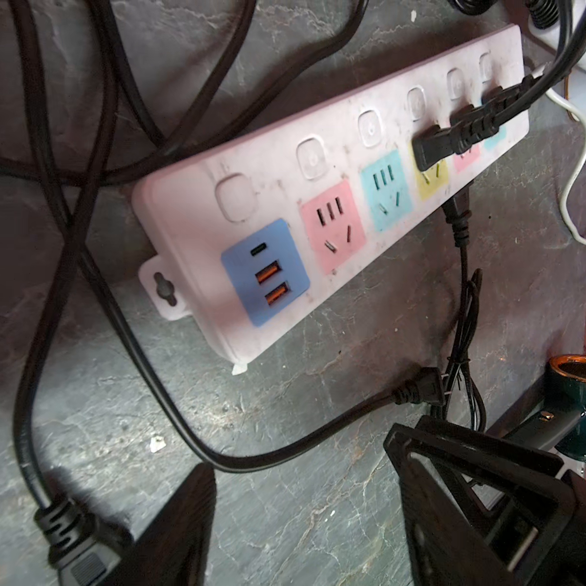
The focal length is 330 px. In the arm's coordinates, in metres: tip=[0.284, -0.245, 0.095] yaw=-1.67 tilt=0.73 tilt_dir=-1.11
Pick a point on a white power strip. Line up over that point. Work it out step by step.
White power strip: at (270, 216)
Where the gripper would land: (205, 386)
Error right in the picture: about 0.019 m
Error up in the picture: about 0.075 m
Picture right, in the arm's axes = (cos(yaw), sin(yaw)) = (cos(-1.67), sin(-1.67)) = (-0.099, -0.995)
Picture up, in the arm's axes = (-sin(yaw), cos(yaw)) = (0.995, -0.099)
Move = error right * picture right + error up * picture up = 0.019 * (-0.099, -0.995) + 0.075 * (0.995, -0.099) = (0.073, -0.026) m
Target = tip + move = (0.284, -0.245) + (0.073, -0.026) = (0.357, -0.271) m
Length of the move = sqrt(0.073^2 + (-0.026)^2) = 0.077 m
Lined up before moving (within 0.02 m)? 0.077 >= 0.02, so no
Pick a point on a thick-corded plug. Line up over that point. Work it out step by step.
Thick-corded plug: at (420, 389)
Where the gripper would land: (205, 386)
Error right in the picture: about 0.157 m
Error up in the picture: about -0.036 m
Picture right, in the arm's axes = (cos(yaw), sin(yaw)) = (cos(-1.67), sin(-1.67)) = (-0.099, -0.995)
Picture up, in the arm's axes = (-sin(yaw), cos(yaw)) = (0.995, -0.099)
Move = error right * picture right + error up * picture up = 0.157 * (-0.099, -0.995) + (-0.036) * (0.995, -0.099) = (-0.051, -0.153) m
Target = tip + move = (0.284, -0.245) + (-0.051, -0.153) = (0.233, -0.398) m
Length of the move = sqrt((-0.051)^2 + (-0.153)^2) = 0.161 m
Lined up before moving (within 0.02 m)? 0.161 >= 0.02, so no
